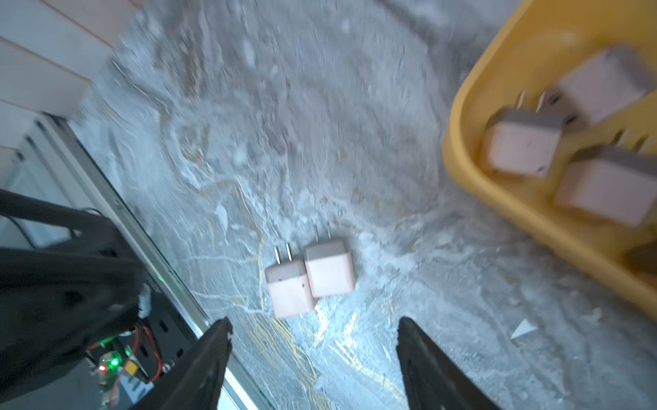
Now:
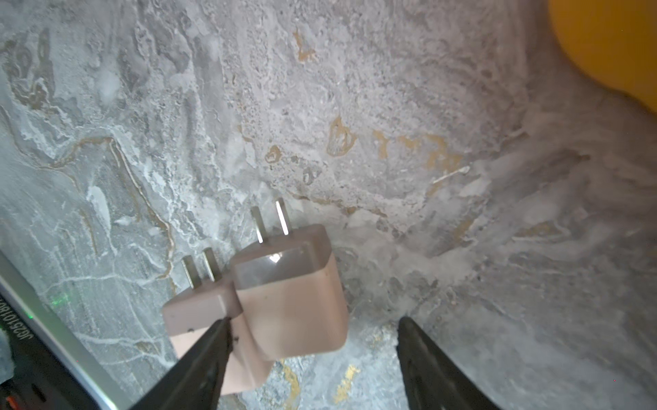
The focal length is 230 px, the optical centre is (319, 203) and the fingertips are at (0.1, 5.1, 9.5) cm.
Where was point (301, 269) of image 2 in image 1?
[338, 252]
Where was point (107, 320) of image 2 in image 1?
[214, 283]
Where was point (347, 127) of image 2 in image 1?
[360, 192]
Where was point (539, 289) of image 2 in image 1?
[445, 275]
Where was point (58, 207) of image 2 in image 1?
[195, 215]
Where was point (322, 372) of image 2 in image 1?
[340, 315]
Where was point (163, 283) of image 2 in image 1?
[254, 262]
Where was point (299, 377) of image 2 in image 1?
[327, 318]
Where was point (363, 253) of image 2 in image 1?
[364, 252]
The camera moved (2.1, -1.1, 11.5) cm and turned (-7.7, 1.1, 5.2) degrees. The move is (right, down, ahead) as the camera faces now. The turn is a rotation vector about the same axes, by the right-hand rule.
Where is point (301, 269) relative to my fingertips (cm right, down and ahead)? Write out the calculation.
In image 1: (338, 252)
Lens distortion: small
With the camera's turn undone = (338, 252) rotated by (7.7, -1.1, -5.2) degrees = (336, 219)
Disparity in y = 219 − 269 = -50 px
Pixels from centre = 219 − 203 = 16 px
Depth = (focal length × move down − pixels from centre × move ahead) ÷ disparity = (230 × (-1.1) − 16 × 11.5) ÷ (-50) = (-253 − 184) ÷ (-50) = -437 ÷ (-50) = 8.7 cm
Right of the camera ≈ -0.7 cm
Down from the camera ≈ 2.3 cm
Offset = (right, down, depth) − fingertips = (-0.7, 2.3, 8.7) − (0.1, 5.1, 9.5) = (-0.8, -2.8, -0.8) cm
Between the fingers? no
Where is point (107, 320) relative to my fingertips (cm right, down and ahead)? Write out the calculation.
In image 1: (214, 283)
Lens distortion: small
With the camera's turn undone = (214, 283) rotated by (7.7, -1.1, -5.2) degrees = (219, 259)
Disparity in x = 219 − 107 = 112 px
Pixels from centre = 219 − 319 = -100 px
Depth = (focal length × move right − pixels from centre × move ahead) ÷ disparity = (230 × 2.1 − (-100) × 11.5) ÷ 112 = (483 − (-1150)) ÷ 112 = 1633 ÷ 112 = 14.6 cm
Right of the camera ≈ -13.5 cm
Down from the camera ≈ 7.0 cm
Offset = (right, down, depth) − fingertips = (-13.5, 7.0, 14.6) − (0.1, 5.1, 9.5) = (-13.6, 1.9, 5.1) cm
Between the fingers? no
